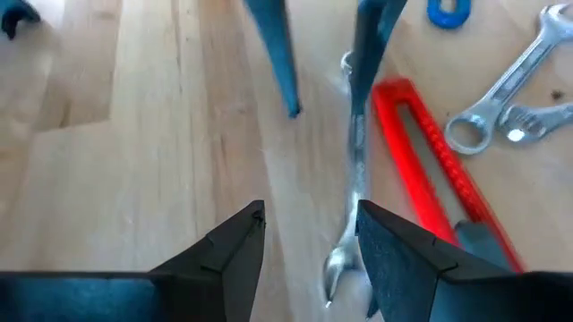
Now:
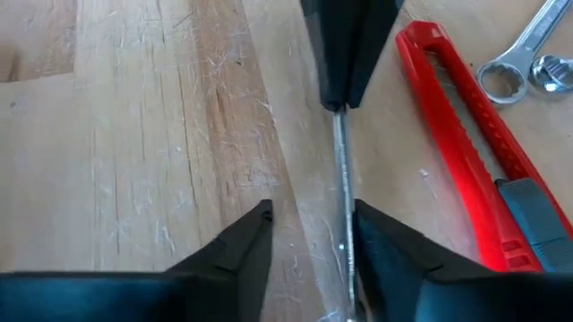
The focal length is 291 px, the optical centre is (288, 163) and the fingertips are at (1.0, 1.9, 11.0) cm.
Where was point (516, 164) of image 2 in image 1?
[476, 207]
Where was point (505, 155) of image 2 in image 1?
[466, 200]
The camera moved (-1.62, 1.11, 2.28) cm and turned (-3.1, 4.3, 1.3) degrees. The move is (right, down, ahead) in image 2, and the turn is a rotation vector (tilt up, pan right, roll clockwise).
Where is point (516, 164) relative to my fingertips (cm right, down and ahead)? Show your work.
Same point in image 1: (476, 207)
Lens distortion: small
Corrected for the turn = (476, 207) rotated by (3.1, -4.3, -1.3) degrees = (446, 186)
Shift in x = 446 - 516 = -70 px
Pixels from centre = 446 - 288 = 158 px
Depth = (focal length * move right - pixels from centre * move ahead) / shift = (291 * (-1.62) - 158 * 2.28) / (-70) = (-471.42 - 360.24) / (-70) = -831.66 / (-70) = 11.9 cm
Right of the camera = (x - centre x) * depth / focal length = (516 - 288) * 11.9 / 291 = 9.3 cm
Down from the camera = (y - centre y) * depth / focal length = (164 - 163) * 11.9 / 291 = 0.0 cm
Offset = (right, down, depth) - fingertips = (9.3, 0.0, 11.9) - (1.0, 1.9, 11.0) = (8.3, -1.9, 0.9) cm
Between the fingers? no
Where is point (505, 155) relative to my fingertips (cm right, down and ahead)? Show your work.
Same point in image 1: (466, 200)
Lens distortion: small
Corrected for the turn = (466, 200) rotated by (3.1, -4.3, -1.3) degrees = (437, 179)
Shift in x = 437 - 505 = -68 px
Pixels from centre = 437 - 288 = 149 px
Depth = (focal length * move right - pixels from centre * move ahead) / shift = (291 * (-1.62) - 149 * 2.28) / (-68) = (-471.42 - 339.72) / (-68) = -811.14 / (-68) = 11.9 cm
Right of the camera = (x - centre x) * depth / focal length = (505 - 288) * 11.9 / 291 = 8.9 cm
Down from the camera = (y - centre y) * depth / focal length = (155 - 163) * 11.9 / 291 = -0.3 cm
Offset = (right, down, depth) - fingertips = (8.9, -0.3, 11.9) - (1.0, 1.9, 11.0) = (7.9, -2.2, 0.9) cm
Between the fingers? no
